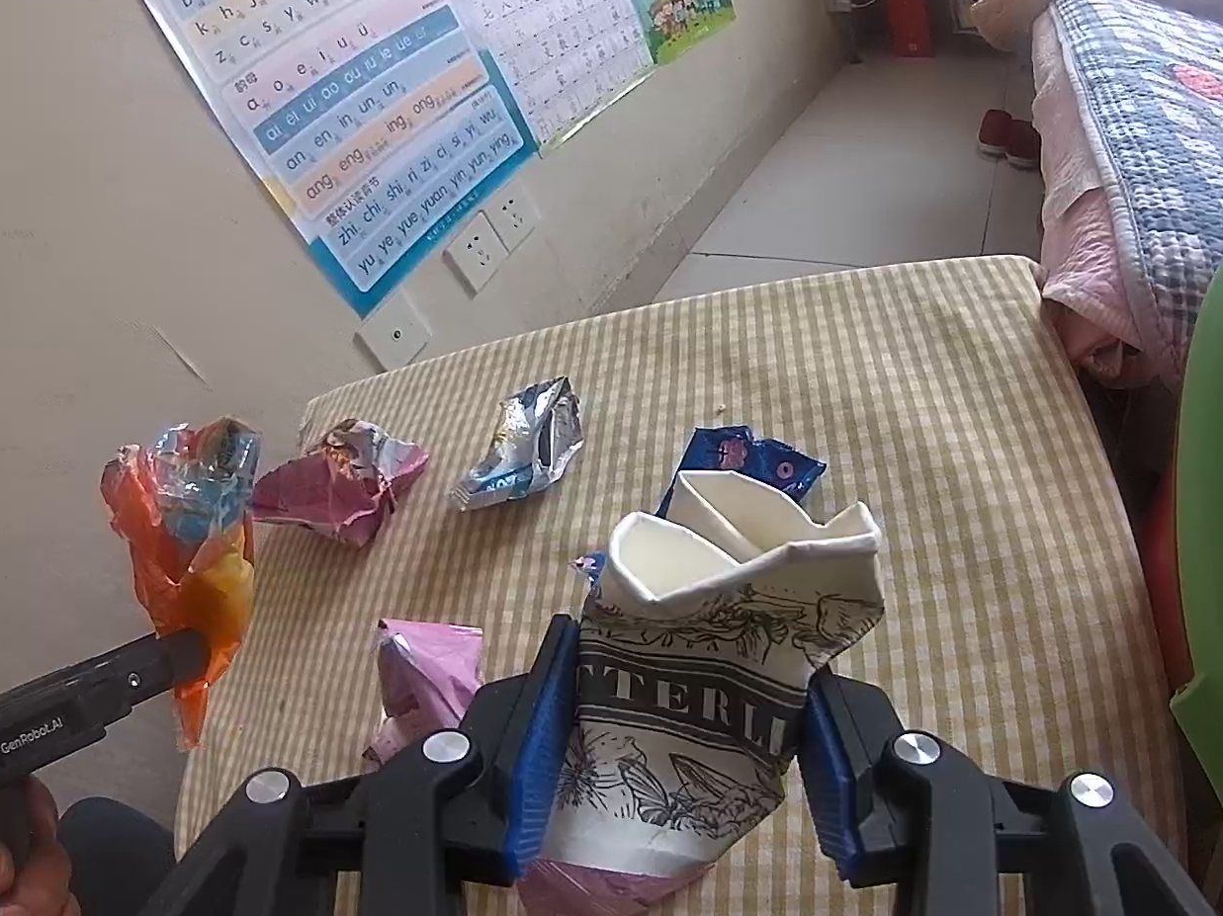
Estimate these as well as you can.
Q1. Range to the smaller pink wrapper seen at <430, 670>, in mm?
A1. About 168mm.

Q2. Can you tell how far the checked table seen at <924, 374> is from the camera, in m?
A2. About 0.29m.

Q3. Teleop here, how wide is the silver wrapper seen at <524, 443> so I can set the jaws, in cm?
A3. About 4cm.

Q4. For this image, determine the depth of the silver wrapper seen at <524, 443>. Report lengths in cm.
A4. About 30cm.

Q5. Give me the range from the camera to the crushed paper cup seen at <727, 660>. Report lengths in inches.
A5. About 4in.

